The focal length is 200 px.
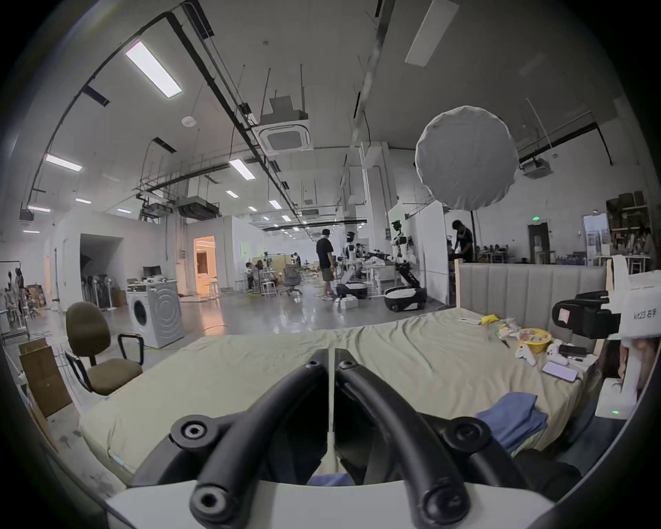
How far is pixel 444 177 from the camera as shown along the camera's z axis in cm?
121.7

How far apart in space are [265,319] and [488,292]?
3.427 metres

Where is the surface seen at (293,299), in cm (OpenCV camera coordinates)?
(-100.6, 91.5, 519.4)

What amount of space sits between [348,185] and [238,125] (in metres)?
5.354

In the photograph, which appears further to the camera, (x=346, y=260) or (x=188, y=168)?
(x=188, y=168)

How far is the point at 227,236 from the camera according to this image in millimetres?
6788

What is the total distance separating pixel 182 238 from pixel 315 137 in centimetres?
636.8

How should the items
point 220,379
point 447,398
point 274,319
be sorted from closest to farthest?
point 447,398
point 220,379
point 274,319

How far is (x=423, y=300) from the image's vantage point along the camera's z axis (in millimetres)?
2946

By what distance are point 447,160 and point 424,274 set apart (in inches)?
116.64

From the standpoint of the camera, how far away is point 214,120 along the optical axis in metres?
3.897

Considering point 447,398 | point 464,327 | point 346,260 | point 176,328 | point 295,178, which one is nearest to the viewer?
point 447,398

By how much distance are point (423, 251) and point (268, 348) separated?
3.521m

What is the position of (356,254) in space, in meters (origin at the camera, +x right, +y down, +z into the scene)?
(0.590, -0.243, 4.446)

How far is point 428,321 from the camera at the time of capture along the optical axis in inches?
46.39

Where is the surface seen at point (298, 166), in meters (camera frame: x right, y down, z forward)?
(-1.308, -4.101, 7.385)

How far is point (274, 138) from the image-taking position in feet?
9.889

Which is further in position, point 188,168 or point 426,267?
point 188,168

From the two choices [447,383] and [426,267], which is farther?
[426,267]

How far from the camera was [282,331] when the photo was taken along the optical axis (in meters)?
2.752

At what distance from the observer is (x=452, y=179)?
120.1 centimetres

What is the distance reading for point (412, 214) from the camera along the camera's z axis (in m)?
4.114

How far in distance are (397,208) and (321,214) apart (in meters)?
4.337
